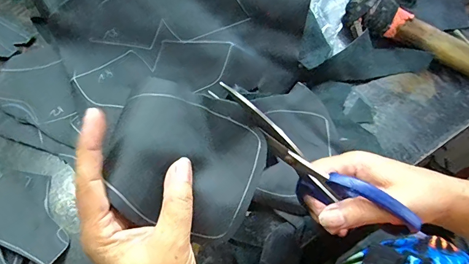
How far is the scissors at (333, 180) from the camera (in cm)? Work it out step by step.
Opposite edges: (219, 84), (422, 222)
Real size across the view ≈ 19.9 cm
Size in the image = √((422 - 219)² + (222 - 84)²) = 245 px
Focal length ≈ 360 px
Depth = focal length · real size / size in the image = 360 · 19.9 / 245 = 29.2 cm
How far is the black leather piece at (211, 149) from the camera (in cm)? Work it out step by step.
Opposite edges: (108, 136), (252, 197)
Real size across the view ≈ 11.6 cm
Size in the image = √((252 - 108)² + (197 - 136)²) = 156 px
Depth = focal length · real size / size in the image = 360 · 11.6 / 156 = 26.8 cm
